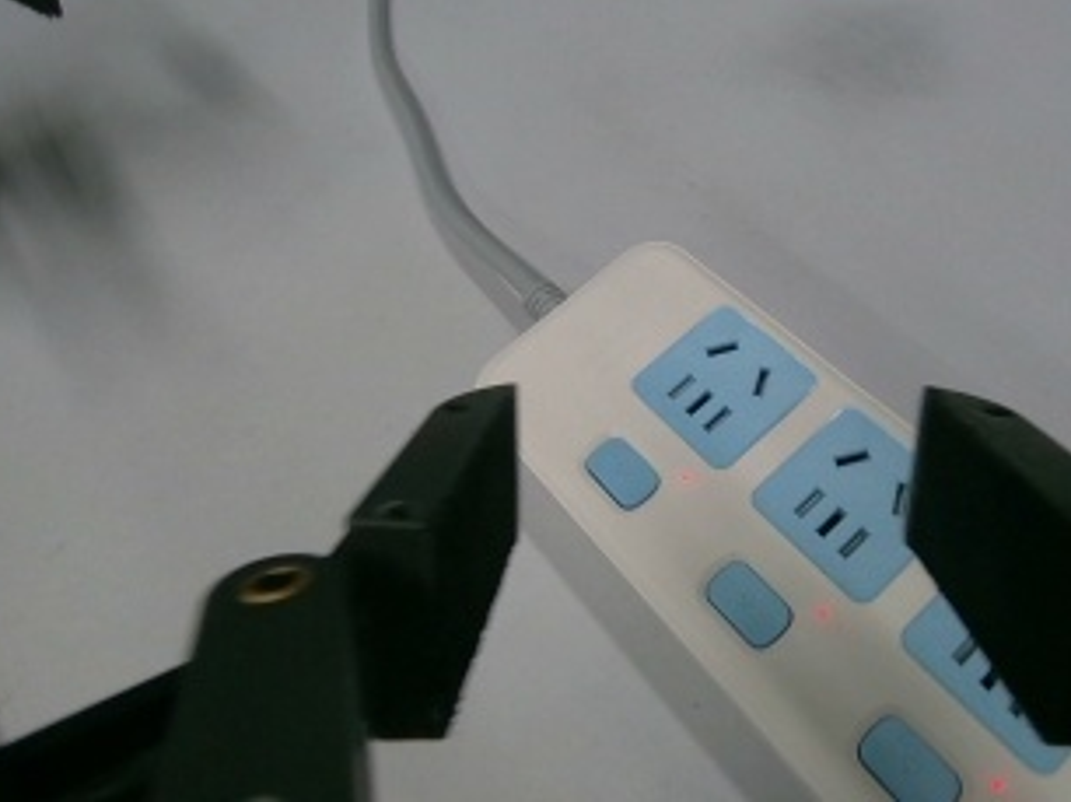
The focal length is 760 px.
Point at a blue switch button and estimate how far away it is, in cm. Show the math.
Position in the image: (624, 474)
Edges: (596, 446), (648, 498)
Size in pixels = √((648 - 596)² + (498 - 446)²) = 74 px
Real size ≈ 1.8 cm
Depth = focal length · real size / size in pixels = 760 · 1.8 / 74 = 18.5 cm
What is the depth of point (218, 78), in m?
0.34
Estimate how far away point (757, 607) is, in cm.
15.8
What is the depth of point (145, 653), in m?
0.21
